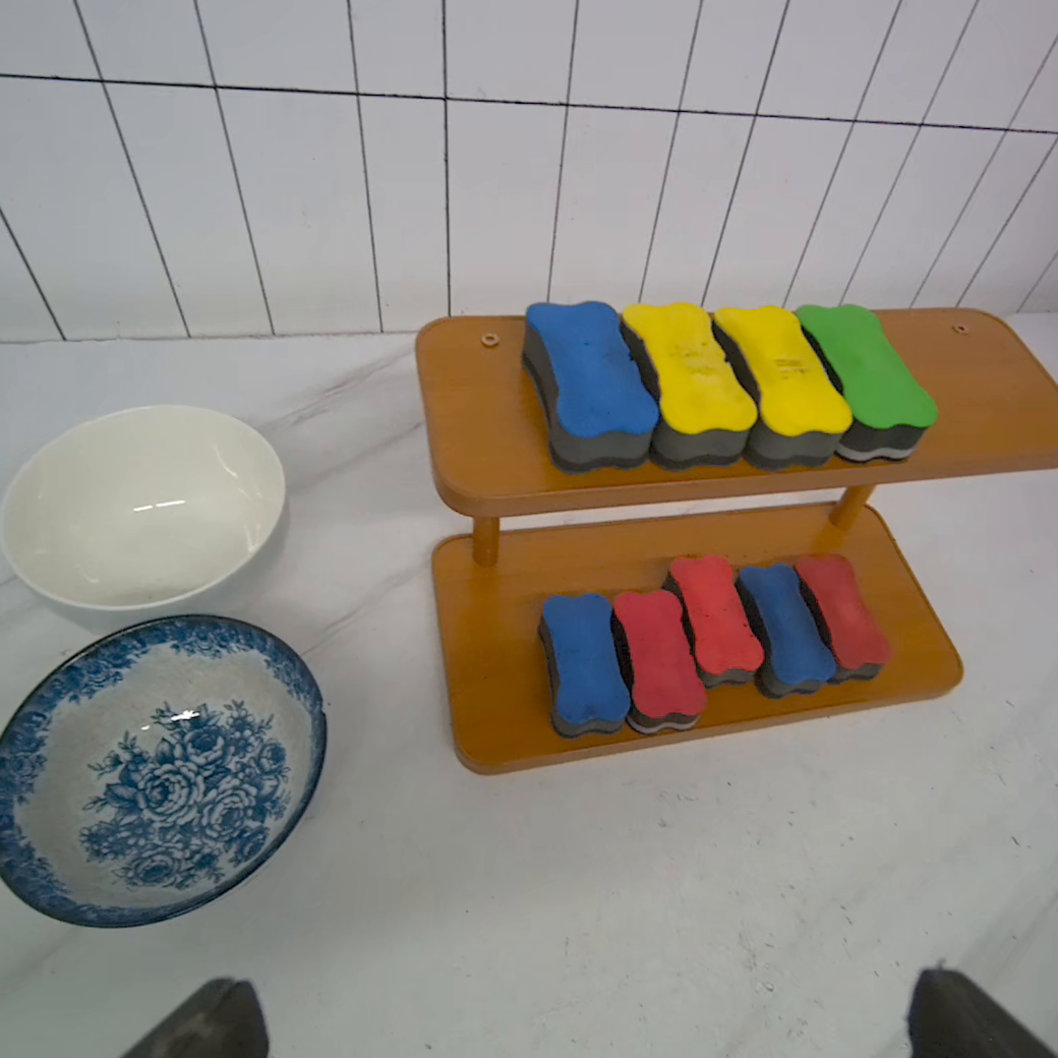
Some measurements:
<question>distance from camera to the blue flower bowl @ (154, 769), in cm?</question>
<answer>I'd say 30.1 cm.</answer>
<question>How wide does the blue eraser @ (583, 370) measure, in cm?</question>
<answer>I'd say 3.7 cm.</answer>
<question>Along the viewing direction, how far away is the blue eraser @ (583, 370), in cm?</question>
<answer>That's 24.9 cm.</answer>
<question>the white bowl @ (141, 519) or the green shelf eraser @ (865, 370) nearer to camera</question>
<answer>The nearer one is the green shelf eraser.</answer>
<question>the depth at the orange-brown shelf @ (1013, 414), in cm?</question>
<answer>Maybe 30.5 cm.</answer>
